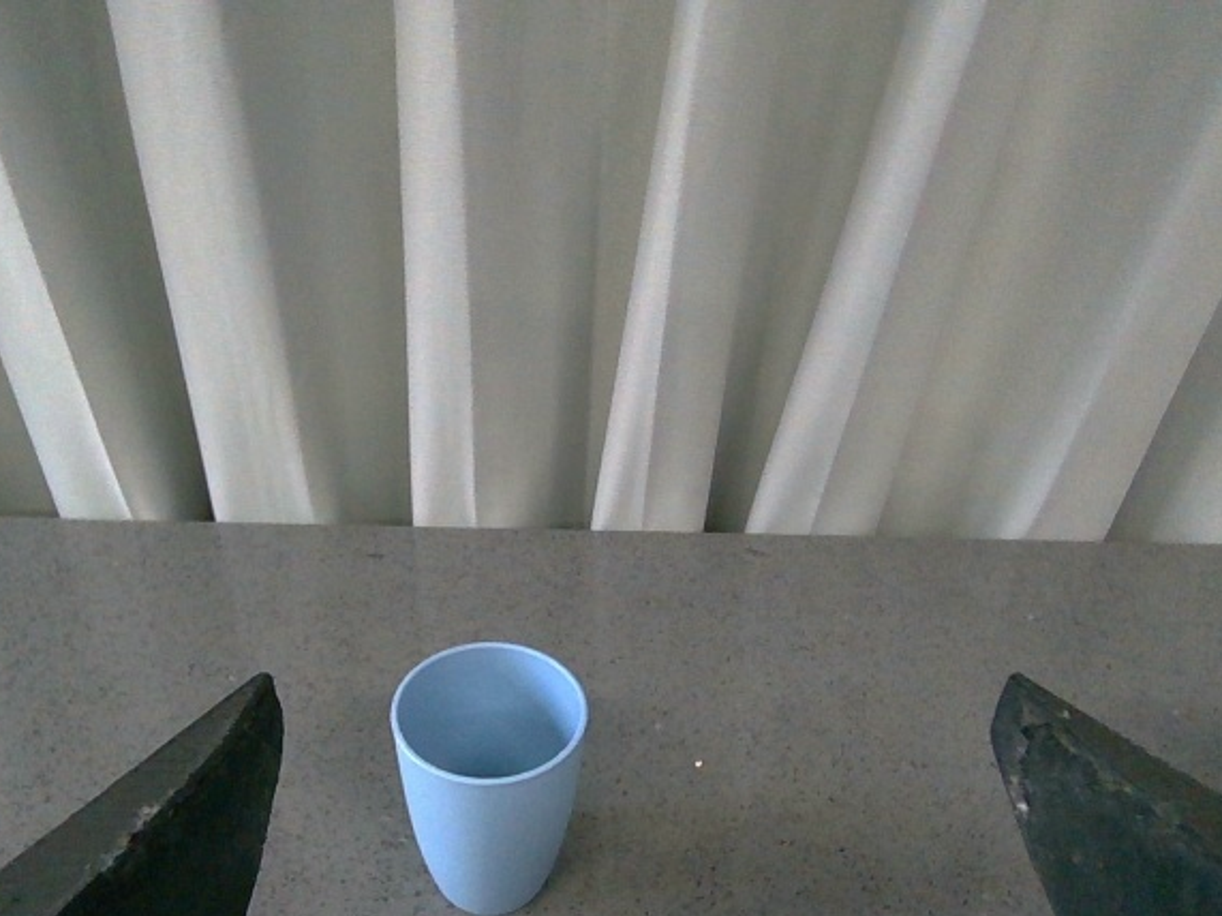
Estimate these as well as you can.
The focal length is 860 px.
the blue cup overall length = 11.6 centimeters
width (the blue cup) = 7.1 centimeters
